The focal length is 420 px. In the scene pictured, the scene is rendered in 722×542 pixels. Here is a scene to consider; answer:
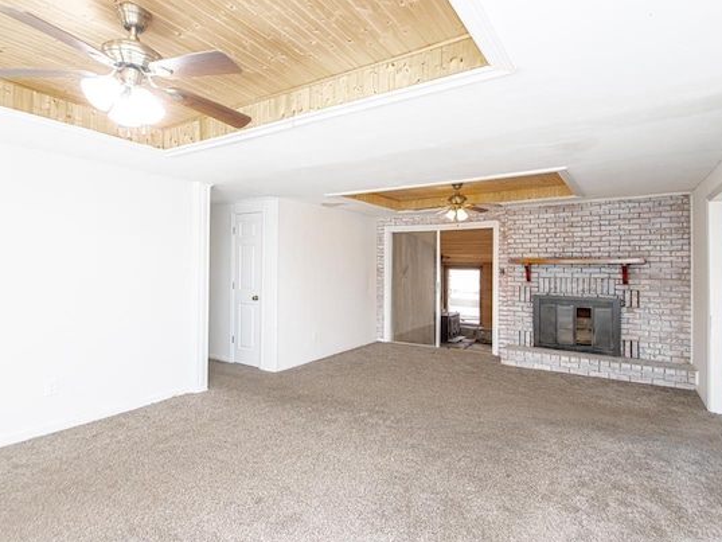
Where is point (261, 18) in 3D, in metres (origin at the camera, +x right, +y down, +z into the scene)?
(-0.47, -1.18, 1.93)

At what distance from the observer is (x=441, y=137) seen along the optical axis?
2.91m

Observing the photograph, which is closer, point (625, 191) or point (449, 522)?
point (449, 522)

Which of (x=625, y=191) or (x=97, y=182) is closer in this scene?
(x=97, y=182)

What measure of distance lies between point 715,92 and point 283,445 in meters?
3.33

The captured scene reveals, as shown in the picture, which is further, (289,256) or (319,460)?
(289,256)

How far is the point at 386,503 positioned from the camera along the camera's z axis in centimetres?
236

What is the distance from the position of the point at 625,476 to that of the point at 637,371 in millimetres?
2762

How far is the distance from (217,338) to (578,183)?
16.1 feet

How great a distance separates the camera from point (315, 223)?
19.7 feet

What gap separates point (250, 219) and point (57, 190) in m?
2.52

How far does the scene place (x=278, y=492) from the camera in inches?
96.3

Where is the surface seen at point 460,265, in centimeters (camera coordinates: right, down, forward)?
(210, -12, 907)

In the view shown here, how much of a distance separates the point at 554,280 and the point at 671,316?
1342 millimetres

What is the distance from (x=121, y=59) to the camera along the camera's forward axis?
1790 millimetres

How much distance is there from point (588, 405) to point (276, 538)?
3.33 m

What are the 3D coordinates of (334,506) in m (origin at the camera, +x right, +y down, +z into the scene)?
(-0.15, 1.29, 2.33)

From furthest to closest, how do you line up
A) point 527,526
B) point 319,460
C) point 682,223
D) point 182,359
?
point 682,223, point 182,359, point 319,460, point 527,526

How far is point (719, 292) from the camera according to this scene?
13.2 feet

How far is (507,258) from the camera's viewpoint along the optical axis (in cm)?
625

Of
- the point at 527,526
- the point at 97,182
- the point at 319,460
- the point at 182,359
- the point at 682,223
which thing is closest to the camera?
the point at 527,526

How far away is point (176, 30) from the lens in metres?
2.01

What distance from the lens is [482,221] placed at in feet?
21.2
